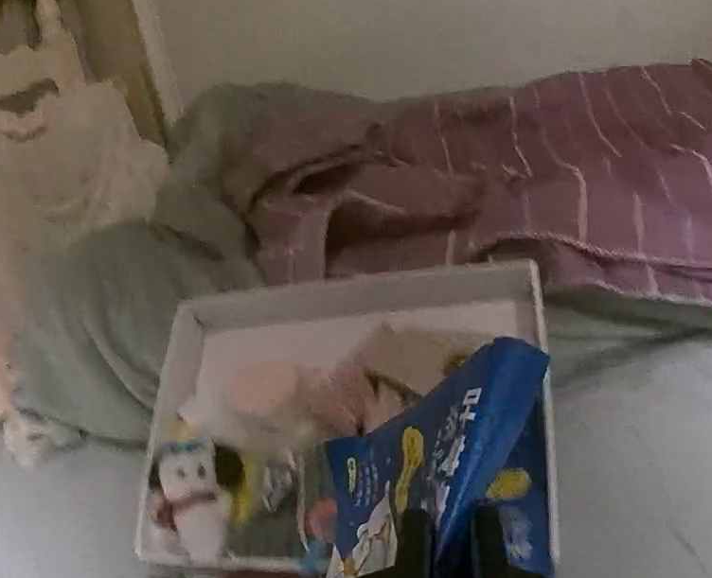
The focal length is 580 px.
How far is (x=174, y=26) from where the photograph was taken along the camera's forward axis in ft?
3.938

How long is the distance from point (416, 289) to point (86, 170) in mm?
867

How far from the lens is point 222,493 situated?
1.114ft

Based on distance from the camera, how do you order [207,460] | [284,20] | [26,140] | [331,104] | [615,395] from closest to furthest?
[207,460] → [615,395] → [26,140] → [331,104] → [284,20]

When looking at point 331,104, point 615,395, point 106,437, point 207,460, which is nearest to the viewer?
point 207,460

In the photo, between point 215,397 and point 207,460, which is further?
point 215,397

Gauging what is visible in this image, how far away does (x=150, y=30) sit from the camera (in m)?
1.206

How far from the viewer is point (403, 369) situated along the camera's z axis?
322 millimetres

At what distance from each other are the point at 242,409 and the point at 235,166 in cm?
49.7

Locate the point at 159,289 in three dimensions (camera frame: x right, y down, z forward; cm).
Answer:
(-17.3, -0.3, 49.2)

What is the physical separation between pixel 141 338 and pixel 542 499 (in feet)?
1.136

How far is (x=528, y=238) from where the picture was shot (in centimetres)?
38.5

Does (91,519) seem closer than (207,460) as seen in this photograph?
No

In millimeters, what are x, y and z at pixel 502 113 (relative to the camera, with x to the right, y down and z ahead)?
(229, -292, 902)

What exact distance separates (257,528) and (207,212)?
1.635 ft

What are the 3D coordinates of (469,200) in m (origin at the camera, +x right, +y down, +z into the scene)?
(0.102, -0.083, 0.526)

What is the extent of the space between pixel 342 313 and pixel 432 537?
33.2 centimetres

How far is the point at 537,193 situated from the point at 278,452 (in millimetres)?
261

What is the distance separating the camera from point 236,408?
0.413 metres

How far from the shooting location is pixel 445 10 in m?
1.084

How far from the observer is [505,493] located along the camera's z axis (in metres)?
0.298

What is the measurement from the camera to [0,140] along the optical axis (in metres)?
0.821

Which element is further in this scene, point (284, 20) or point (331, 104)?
point (284, 20)
